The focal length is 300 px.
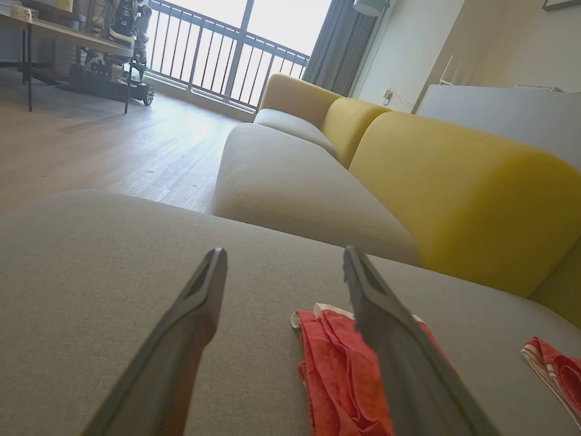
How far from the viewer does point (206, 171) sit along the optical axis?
174.9 centimetres

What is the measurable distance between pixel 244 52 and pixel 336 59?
1.124 meters

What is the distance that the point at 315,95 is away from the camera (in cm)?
283.2

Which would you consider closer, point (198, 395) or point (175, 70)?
point (198, 395)

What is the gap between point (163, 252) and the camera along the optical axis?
0.348 m

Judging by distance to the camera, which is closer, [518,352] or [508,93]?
[518,352]

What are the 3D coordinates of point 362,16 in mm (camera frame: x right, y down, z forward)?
(805, -2247, 3361)

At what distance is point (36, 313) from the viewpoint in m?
0.228

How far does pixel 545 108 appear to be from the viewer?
3.267 ft

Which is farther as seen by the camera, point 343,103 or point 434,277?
point 343,103

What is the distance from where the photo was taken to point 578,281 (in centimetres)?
73.2

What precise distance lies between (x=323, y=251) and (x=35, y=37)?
314.6 cm

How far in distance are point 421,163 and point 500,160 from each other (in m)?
0.317

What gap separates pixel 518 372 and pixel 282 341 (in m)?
0.318

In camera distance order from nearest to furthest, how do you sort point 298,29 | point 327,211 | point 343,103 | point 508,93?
point 327,211
point 508,93
point 343,103
point 298,29

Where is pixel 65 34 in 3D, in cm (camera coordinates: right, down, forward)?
(-128.3, -105.0, 163.3)

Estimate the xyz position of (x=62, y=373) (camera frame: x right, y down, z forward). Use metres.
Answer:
(-0.161, 0.110, 0.194)

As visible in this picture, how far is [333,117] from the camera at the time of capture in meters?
2.546

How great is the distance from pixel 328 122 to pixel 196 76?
205.5cm

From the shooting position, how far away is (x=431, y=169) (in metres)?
0.982

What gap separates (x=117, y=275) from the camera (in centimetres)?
29.2

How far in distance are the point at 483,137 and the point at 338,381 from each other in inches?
35.19

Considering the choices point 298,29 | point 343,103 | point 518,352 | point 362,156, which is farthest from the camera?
point 298,29
